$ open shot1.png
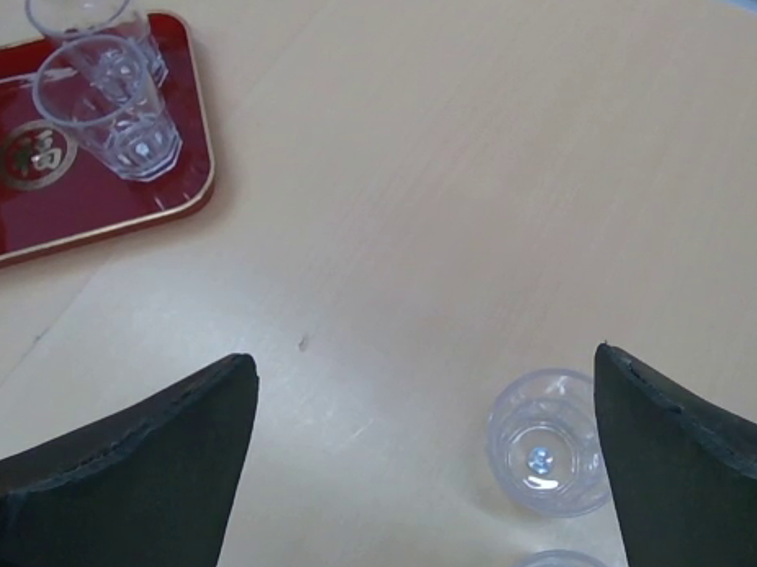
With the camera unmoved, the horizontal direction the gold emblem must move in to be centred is right.
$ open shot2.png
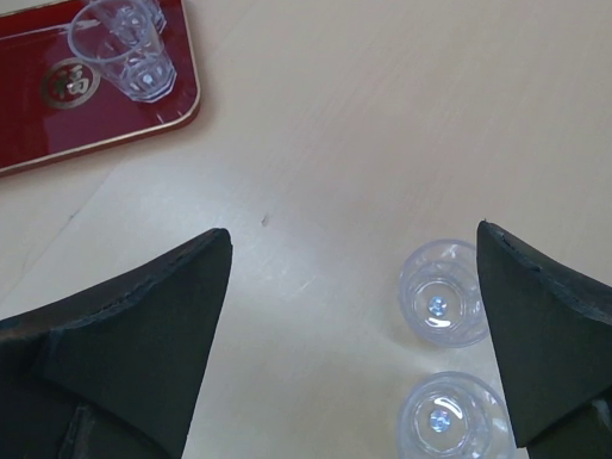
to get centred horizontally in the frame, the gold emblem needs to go right.
